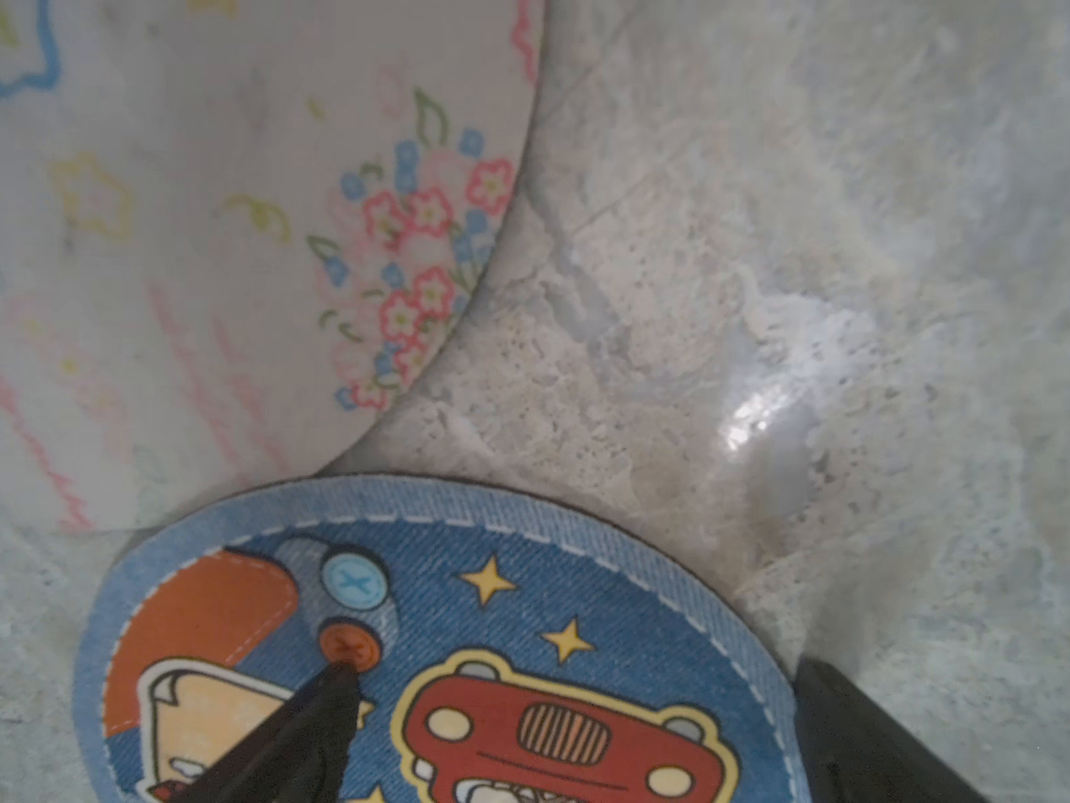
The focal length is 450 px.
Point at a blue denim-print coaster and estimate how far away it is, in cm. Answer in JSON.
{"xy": [507, 626], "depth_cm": 8.3}
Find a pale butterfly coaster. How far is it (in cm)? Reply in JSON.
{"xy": [194, 243], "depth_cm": 6.9}
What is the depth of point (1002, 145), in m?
0.06
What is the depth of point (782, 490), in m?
0.08
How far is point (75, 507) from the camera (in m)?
0.09
